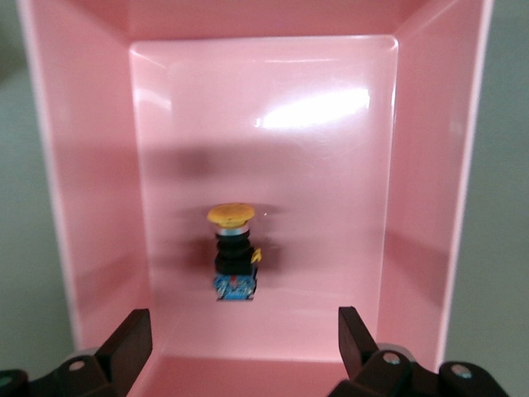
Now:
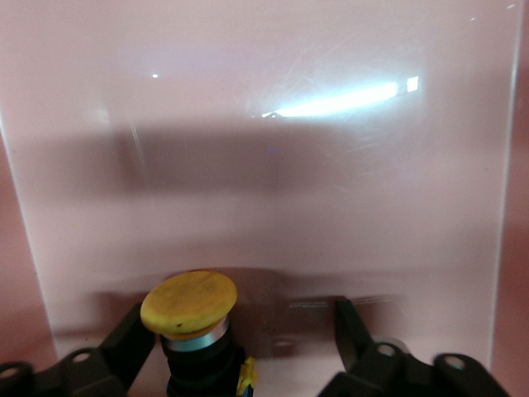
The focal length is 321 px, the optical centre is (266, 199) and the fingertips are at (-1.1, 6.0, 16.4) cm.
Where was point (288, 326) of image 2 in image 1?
[278, 238]
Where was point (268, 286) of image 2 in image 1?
[268, 215]
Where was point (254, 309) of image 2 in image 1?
[260, 227]
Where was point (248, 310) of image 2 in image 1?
[258, 227]
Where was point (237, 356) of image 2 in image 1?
[251, 247]
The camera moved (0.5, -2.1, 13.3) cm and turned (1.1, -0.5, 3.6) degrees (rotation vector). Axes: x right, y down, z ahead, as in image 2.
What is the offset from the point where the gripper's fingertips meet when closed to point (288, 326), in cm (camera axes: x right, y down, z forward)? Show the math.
Same point in image 1: (278, 238)
Lens distortion: small
With the camera's turn undone = (278, 238) rotated by (-1.1, 0.5, -3.6) degrees = (283, 243)
Parallax in y = 243 - 326 = -83 px
Pixels from centre = 243 - 199 = 44 px
Depth = (focal length * move down - pixels from centre * move ahead) / parallax = (321 * (-2.1) - 44 * 13.3) / (-83) = (-674.1 - 585.2) / (-83) = -1259.3 / (-83) = 15.2 cm
Right of the camera = (x - centre x) * depth / focal length = (288 - 266) * 15.2 / 321 = 1.0 cm
Down from the camera = (y - centre y) * depth / focal length = (326 - 199) * 15.2 / 321 = 6.0 cm
From the fingertips = (right, down, depth) - fingertips = (1.0, 6.0, 15.2) - (-1.1, 6.0, 16.4) = (2.1, 0.0, -1.2) cm
Between the fingers? maybe
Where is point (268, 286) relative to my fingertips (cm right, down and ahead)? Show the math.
Same point in image 1: (268, 215)
Lens distortion: small
With the camera's turn undone = (268, 215) rotated by (-1.1, 0.5, -3.6) degrees = (272, 221)
Parallax in y = 221 - 286 = -65 px
Pixels from centre = 221 - 199 = 22 px
Depth = (focal length * move down - pixels from centre * move ahead) / parallax = (321 * (-2.1) - 22 * 13.3) / (-65) = (-674.1 - 292.6) / (-65) = -966.7 / (-65) = 14.9 cm
Right of the camera = (x - centre x) * depth / focal length = (268 - 266) * 14.9 / 321 = 0.1 cm
Down from the camera = (y - centre y) * depth / focal length = (286 - 199) * 14.9 / 321 = 4.0 cm
From the fingertips = (right, down, depth) - fingertips = (0.1, 4.0, 14.9) - (-1.1, 6.0, 16.4) = (1.2, -2.0, -1.5) cm
Between the fingers? no
